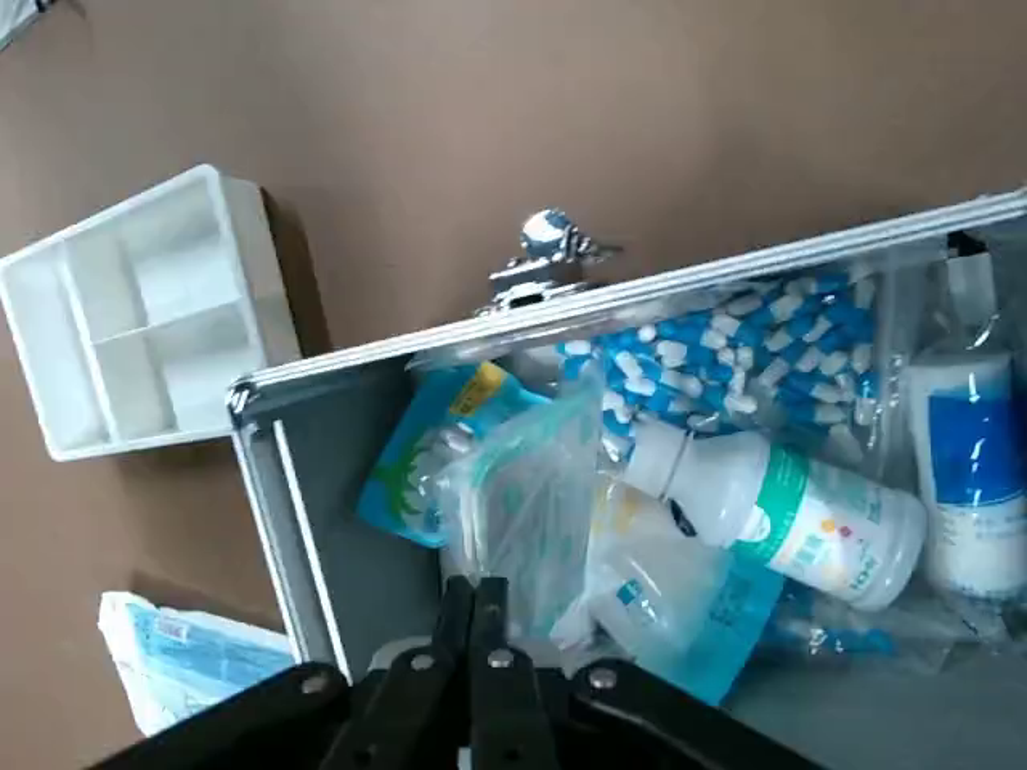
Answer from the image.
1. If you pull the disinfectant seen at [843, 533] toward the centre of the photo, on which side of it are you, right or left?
Left
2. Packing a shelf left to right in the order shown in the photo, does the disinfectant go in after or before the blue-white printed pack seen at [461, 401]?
After
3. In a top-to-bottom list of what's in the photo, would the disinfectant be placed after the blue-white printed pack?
Yes
